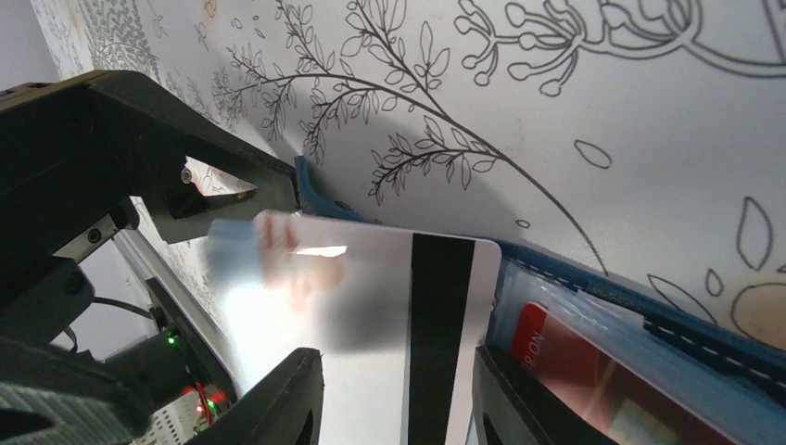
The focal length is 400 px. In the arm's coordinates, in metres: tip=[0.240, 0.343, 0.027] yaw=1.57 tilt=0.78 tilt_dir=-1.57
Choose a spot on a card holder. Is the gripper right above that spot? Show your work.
Card holder: at (721, 357)
Spot straight below the gripper: (427, 348)
Gap right in the image: about 0.053 m
Gap up in the image: about 0.025 m (measured in the arm's xy plane; from this camera angle, the point appears below the landing spot)
Image right, in the arm's axes = (cos(yaw), sin(yaw)) = (cos(1.57), sin(1.57)) = (0.001, 1.000)
Image up, in the arm's axes = (-sin(yaw), cos(yaw)) = (-1.000, 0.001)
Move = gap right * image right + gap up * image up = 0.053 * (0.001, 1.000) + 0.025 * (-1.000, 0.001) = (-0.025, 0.053) m
Goal = tip + move = (0.240, 0.343) + (-0.025, 0.053) = (0.215, 0.396) m
Length of the move = sqrt((-0.025)^2 + 0.053^2) = 0.059 m
Lined up (within 0.02 m)? 0.059 >= 0.02, so no
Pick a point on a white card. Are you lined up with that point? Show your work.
White card: at (369, 292)
Spot straight below the gripper: (427, 348)
Gap right in the image: about -0.015 m
Gap up in the image: about 0.013 m
Image right, in the arm's axes = (cos(yaw), sin(yaw)) = (cos(1.57), sin(1.57)) = (0.001, 1.000)
Image up, in the arm's axes = (-sin(yaw), cos(yaw)) = (-1.000, 0.001)
Move = gap right * image right + gap up * image up = -0.015 * (0.001, 1.000) + 0.013 * (-1.000, 0.001) = (-0.013, -0.015) m
Goal = tip + move = (0.240, 0.343) + (-0.013, -0.015) = (0.227, 0.328) m
Length of the move = sqrt((-0.013)^2 + (-0.015)^2) = 0.01985 m
Lined up (within 0.02 m)? 0.01985 < 0.02, so yes
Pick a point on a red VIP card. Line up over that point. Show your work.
Red VIP card: at (614, 400)
Spot straight below the gripper: (427, 348)
Gap right in the image: about 0.041 m
Gap up in the image: about 0.010 m (measured in the arm's xy plane; from this camera angle, the point appears below the landing spot)
Image right, in the arm's axes = (cos(yaw), sin(yaw)) = (cos(1.57), sin(1.57)) = (0.001, 1.000)
Image up, in the arm's axes = (-sin(yaw), cos(yaw)) = (-1.000, 0.001)
Move = gap right * image right + gap up * image up = 0.041 * (0.001, 1.000) + 0.010 * (-1.000, 0.001) = (-0.010, 0.041) m
Goal = tip + move = (0.240, 0.343) + (-0.010, 0.041) = (0.230, 0.384) m
Length of the move = sqrt((-0.010)^2 + 0.041^2) = 0.042 m
Lined up already (within 0.02 m)? 0.042 >= 0.02, so no
